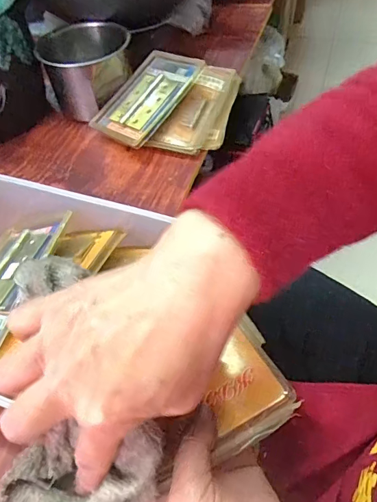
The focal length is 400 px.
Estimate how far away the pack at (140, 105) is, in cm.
64.5
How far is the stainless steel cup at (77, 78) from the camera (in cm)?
69.2
